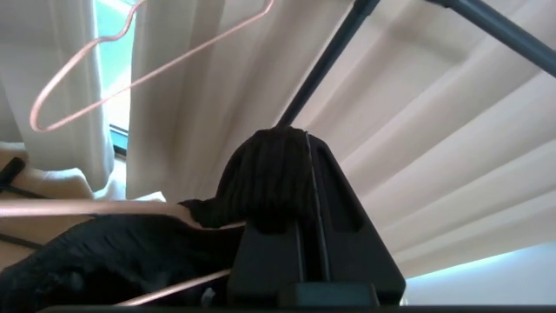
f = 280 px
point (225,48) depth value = 60.9 cm
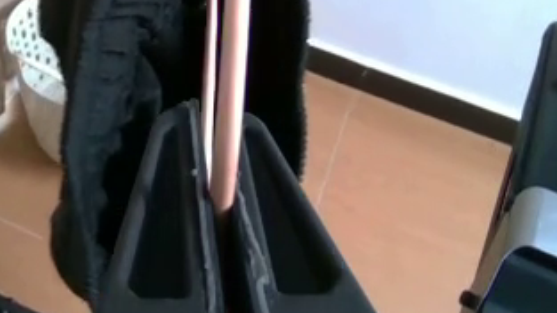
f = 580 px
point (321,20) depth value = 158.8 cm
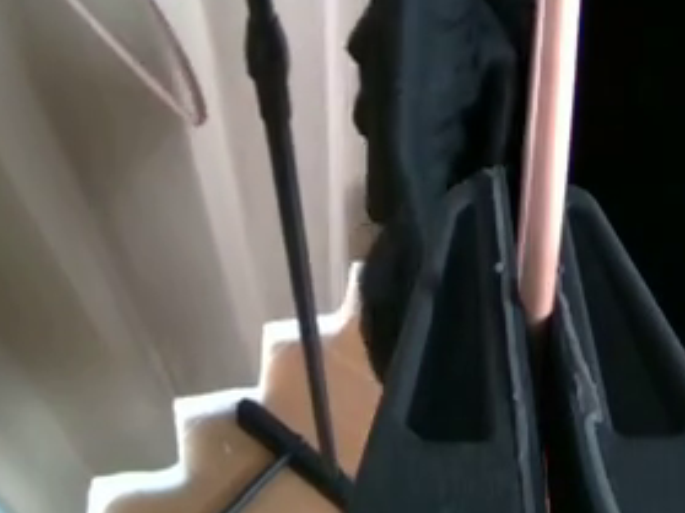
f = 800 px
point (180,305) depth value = 110.4 cm
